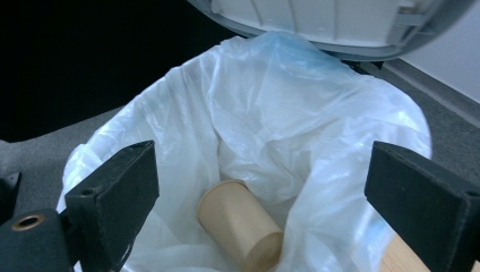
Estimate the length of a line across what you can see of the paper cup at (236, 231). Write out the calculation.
Real size ≈ 5.5 cm
Edges: (220, 244), (264, 209)
Size in pixels = √((264 − 220)² + (244 − 209)²) = 56 px
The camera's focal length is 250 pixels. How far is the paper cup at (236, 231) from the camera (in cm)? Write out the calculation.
Depth = focal length × real size / size in pixels = 250 × 5.5 / 56 = 24.6 cm
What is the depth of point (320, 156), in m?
0.175
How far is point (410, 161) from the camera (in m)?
0.075
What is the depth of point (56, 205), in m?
1.156
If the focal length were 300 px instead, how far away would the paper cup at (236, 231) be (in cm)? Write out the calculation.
Depth = focal length × real size / size in pixels = 300 × 5.5 / 56 = 29.5 cm
